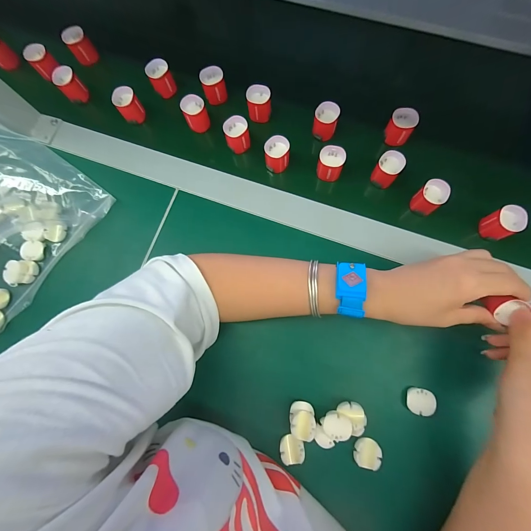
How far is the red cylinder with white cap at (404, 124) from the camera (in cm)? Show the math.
Endpoints: (411, 107), (391, 146)
Actual size ≈ 5.5 cm
Apparent size = √((411 − 391)² + (146 − 107)²) = 44 px
Focal length ≈ 280 px
Distance = focal length × actual size / apparent size = 280 × 5.5 / 44 = 35.0 cm
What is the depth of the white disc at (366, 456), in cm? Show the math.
Endpoints: (367, 437), (367, 470)
Actual size ≈ 3.3 cm
Apparent size = 470 − 437 = 33 px
Distance = focal length × actual size / apparent size = 280 × 3.3 / 33 = 28.0 cm
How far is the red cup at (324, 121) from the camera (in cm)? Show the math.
Endpoints: (331, 101), (320, 140)
Actual size ≈ 5.2 cm
Apparent size = √((331 − 320)² + (140 − 101)²) = 41 px
Distance = focal length × actual size / apparent size = 280 × 5.2 / 41 = 35.5 cm
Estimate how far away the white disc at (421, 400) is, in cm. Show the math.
Endpoints: (405, 403), (437, 402)
Actual size ≈ 3.3 cm
Apparent size = √((437 − 405)² + (403 − 402)²) = 32 px
Distance = focal length × actual size / apparent size = 280 × 3.3 / 32 = 28.9 cm
